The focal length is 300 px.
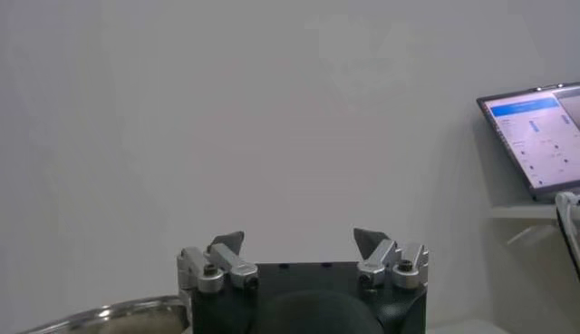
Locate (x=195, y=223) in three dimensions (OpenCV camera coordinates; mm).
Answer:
(-212, 113, 656)

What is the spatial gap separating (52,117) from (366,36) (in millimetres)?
736

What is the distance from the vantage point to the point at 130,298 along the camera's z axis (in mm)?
628

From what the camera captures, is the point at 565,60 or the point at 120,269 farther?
the point at 565,60

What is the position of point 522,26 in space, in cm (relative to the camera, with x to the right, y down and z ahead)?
(56.2, -35.4, 72.1)

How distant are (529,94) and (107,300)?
1.031 meters

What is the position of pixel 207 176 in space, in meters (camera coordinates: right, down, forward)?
(-0.189, 0.009, 0.667)

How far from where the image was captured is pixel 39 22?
67.0 cm

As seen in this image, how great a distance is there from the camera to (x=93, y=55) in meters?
0.671

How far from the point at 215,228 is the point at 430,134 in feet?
1.757

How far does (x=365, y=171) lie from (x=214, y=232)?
36.5 centimetres

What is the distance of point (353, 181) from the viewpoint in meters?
0.676

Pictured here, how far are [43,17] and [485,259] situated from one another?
114.2cm

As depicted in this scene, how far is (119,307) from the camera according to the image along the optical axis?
406 mm

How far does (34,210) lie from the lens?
2.073 feet

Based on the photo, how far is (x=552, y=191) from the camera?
57.4 centimetres

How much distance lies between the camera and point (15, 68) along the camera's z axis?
2.164ft

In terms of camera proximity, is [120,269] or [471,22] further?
[471,22]

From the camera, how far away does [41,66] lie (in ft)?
2.174

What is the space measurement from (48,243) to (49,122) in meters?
0.262
